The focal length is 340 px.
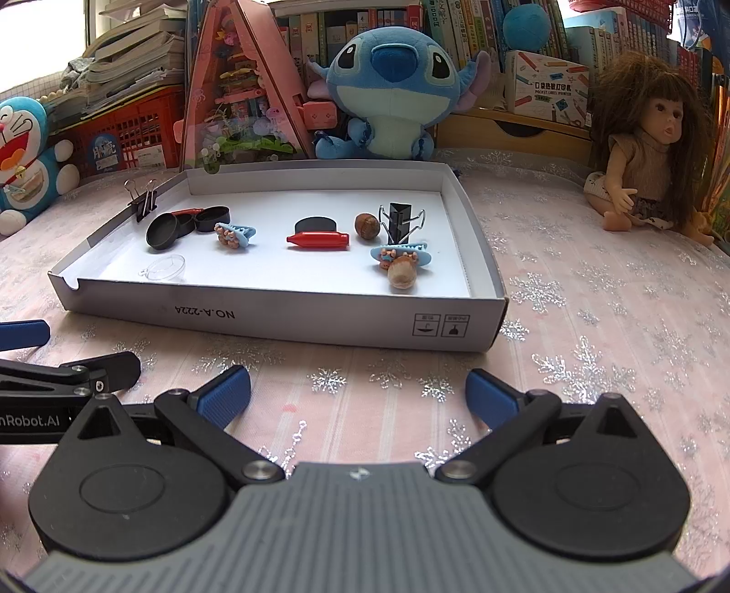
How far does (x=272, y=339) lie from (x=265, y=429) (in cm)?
5.3

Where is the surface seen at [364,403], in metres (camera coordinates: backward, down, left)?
(-0.147, 0.051, -0.002)

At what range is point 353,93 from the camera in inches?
12.47

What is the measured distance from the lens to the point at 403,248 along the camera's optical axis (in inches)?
8.57

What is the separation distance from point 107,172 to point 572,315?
0.70m

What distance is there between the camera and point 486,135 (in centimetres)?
40.3

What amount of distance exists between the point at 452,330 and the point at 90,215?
18.32 inches

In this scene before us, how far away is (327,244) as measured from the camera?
245 mm

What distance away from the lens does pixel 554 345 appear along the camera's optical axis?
0.17 metres

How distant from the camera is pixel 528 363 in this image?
16.2 cm

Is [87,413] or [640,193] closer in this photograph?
[87,413]

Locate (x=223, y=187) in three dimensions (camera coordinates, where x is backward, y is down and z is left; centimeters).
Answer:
(-35.6, -11.7, 15.7)

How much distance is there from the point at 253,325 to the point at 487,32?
50.9cm

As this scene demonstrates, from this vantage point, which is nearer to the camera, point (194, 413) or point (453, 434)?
point (194, 413)

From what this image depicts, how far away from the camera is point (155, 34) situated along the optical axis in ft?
1.07

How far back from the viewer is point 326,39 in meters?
0.40

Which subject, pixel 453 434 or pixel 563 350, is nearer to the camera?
pixel 453 434

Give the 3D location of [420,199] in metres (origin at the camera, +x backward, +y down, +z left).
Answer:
(-0.323, -0.089, -0.059)

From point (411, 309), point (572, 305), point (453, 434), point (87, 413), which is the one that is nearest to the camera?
point (87, 413)

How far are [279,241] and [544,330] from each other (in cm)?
20.0

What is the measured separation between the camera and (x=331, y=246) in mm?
246

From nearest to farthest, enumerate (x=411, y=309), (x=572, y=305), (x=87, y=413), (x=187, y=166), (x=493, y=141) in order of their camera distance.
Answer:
(x=87, y=413) < (x=411, y=309) < (x=572, y=305) < (x=187, y=166) < (x=493, y=141)

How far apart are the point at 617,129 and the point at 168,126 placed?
63.0 cm
